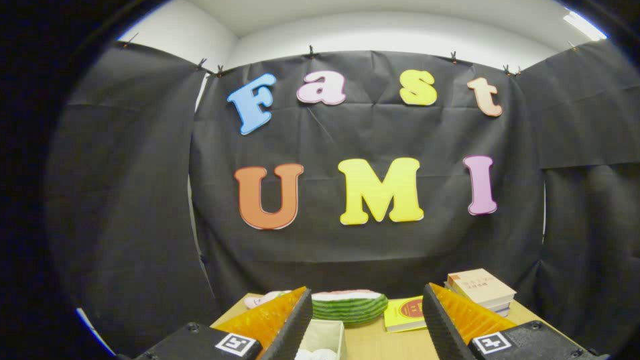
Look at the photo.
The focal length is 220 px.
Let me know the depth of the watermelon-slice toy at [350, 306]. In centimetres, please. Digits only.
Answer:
54.6
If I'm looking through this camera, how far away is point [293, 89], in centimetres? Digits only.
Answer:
99.2
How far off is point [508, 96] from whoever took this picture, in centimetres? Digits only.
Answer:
75.9
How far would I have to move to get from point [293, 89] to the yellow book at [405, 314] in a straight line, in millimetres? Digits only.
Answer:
1198
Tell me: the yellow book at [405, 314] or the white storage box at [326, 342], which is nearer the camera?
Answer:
white storage box
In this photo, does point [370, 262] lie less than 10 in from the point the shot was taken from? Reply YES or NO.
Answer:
NO
